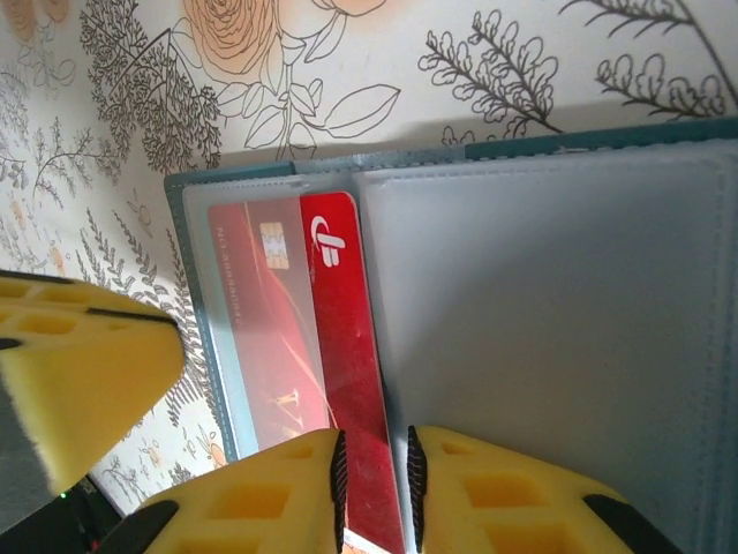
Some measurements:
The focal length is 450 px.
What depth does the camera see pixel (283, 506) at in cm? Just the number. 6.9
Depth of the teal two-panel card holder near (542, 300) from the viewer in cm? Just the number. 7.0
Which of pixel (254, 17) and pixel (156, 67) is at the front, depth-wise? pixel (254, 17)
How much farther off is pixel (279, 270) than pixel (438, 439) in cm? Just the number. 2.4
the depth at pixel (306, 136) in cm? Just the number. 10.2
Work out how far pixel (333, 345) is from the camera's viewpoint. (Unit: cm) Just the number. 10.0
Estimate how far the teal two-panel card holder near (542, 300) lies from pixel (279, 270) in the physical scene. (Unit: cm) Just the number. 6.1
